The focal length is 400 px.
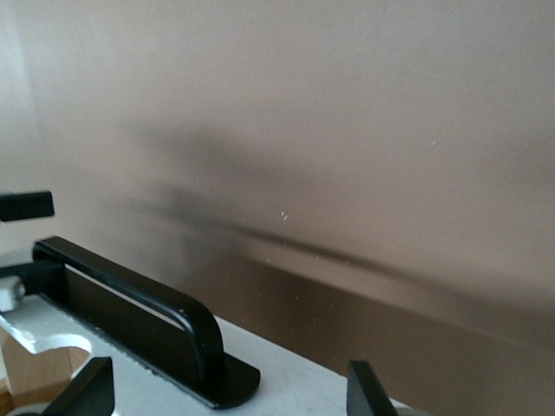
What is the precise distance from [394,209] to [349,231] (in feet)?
0.124

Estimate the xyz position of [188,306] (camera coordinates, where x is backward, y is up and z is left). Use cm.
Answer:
(-19.3, -4.8, 4.4)

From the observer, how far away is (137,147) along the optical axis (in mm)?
405

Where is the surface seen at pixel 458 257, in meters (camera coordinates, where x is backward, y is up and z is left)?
(-0.245, -0.030, -0.110)

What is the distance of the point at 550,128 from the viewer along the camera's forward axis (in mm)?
202

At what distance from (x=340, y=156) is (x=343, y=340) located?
14.6 centimetres

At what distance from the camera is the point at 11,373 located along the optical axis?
1.097 ft

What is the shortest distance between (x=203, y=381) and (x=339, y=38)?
0.696 ft

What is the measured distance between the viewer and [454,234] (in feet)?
0.794

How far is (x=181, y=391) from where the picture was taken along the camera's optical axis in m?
0.187

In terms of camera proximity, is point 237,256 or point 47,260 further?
point 237,256

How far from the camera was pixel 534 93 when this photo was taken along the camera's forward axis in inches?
7.94

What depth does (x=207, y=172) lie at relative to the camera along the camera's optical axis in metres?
0.353

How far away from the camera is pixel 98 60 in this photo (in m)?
0.405

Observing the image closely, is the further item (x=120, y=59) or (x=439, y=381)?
(x=120, y=59)

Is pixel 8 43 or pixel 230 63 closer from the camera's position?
pixel 230 63

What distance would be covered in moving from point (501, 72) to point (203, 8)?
0.703ft

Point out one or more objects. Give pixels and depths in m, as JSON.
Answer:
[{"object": "handle", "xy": [134, 295], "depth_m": 0.211}, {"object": "panel", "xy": [278, 407], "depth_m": 0.179}]
